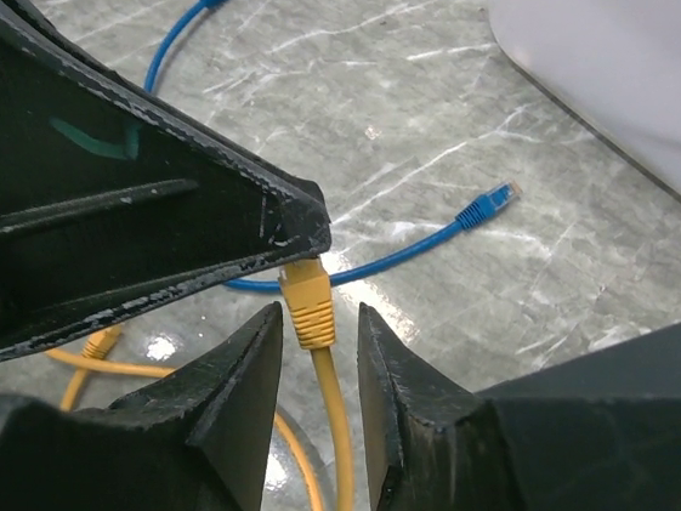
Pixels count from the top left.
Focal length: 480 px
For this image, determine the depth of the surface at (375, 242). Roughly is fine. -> 12 inches.
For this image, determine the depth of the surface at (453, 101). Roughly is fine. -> 13 inches.
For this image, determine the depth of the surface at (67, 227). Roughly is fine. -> 4 inches.
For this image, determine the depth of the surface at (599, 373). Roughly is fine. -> 9 inches.
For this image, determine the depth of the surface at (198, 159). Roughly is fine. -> 4 inches.
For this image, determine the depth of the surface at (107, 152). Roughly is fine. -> 4 inches.
